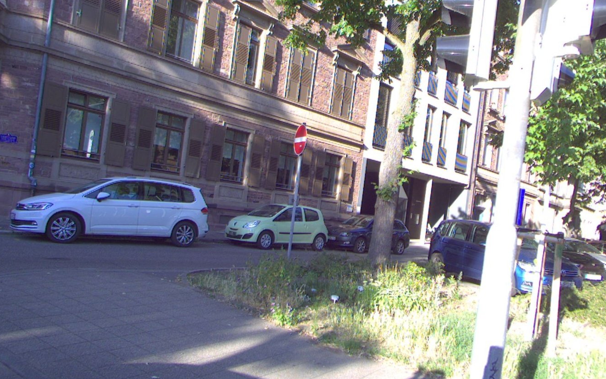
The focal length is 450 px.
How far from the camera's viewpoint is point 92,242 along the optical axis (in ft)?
37.1

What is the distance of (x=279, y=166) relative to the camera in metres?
20.0

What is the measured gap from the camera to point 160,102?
15599mm

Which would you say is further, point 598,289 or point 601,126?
point 598,289

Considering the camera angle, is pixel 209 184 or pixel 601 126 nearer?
pixel 601 126

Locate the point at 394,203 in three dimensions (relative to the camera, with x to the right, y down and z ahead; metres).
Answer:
(2.07, 0.31, 10.11)

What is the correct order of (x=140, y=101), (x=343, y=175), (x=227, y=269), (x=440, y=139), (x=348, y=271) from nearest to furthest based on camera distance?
(x=348, y=271) → (x=227, y=269) → (x=140, y=101) → (x=343, y=175) → (x=440, y=139)

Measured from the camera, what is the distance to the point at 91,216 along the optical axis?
10629 millimetres

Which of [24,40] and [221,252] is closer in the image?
[221,252]

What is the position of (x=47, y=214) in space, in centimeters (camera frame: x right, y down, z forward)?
(-546, 53, 1006)

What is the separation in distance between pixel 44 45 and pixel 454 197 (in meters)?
25.0

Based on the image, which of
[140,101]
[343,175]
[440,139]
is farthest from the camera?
[440,139]

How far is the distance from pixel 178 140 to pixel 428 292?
38.5ft

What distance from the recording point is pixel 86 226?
10534 millimetres

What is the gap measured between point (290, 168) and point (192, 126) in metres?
5.44

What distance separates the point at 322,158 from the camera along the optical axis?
20.6 metres

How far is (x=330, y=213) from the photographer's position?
2112 centimetres

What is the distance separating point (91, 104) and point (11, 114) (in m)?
2.32

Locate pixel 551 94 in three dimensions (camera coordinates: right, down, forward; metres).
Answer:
(1.26, -0.46, 2.20)

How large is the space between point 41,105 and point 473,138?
82.0 feet

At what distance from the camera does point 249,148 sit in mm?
18083

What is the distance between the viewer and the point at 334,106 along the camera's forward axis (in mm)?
21018

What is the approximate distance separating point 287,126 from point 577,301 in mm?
13214
